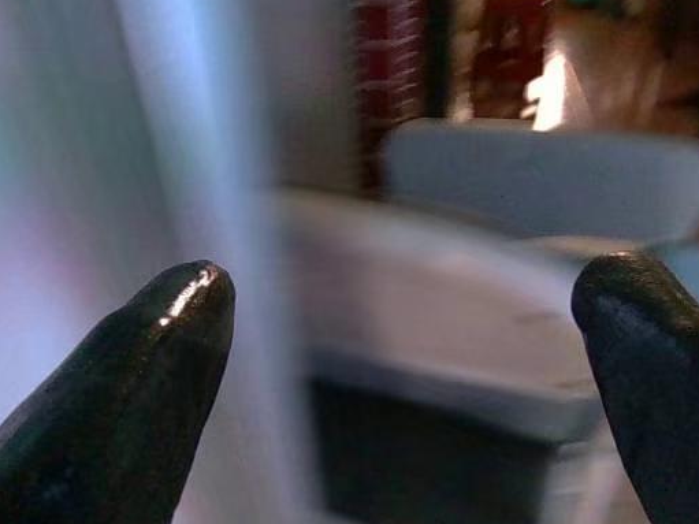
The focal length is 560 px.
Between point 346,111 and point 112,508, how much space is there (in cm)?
87.5

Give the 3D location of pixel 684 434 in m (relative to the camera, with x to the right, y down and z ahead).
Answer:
(0.042, 0.022, 0.069)

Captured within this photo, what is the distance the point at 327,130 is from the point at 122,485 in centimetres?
84.5

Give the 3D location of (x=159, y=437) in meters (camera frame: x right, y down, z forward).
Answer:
(-0.024, 0.022, 0.072)

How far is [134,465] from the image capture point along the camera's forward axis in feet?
0.22

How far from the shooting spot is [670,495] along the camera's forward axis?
0.237 feet

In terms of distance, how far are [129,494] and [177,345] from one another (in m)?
0.02

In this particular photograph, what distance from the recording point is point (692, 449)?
0.222ft

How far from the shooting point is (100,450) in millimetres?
61

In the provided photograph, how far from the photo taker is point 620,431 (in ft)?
0.28

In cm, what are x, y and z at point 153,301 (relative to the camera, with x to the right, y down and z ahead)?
(-2.8, 0.6, 8.2)

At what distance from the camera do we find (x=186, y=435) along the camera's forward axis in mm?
80

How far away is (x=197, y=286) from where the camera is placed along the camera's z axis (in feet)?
0.29

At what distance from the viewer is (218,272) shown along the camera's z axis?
0.314 ft

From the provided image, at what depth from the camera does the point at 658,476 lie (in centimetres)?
7.5
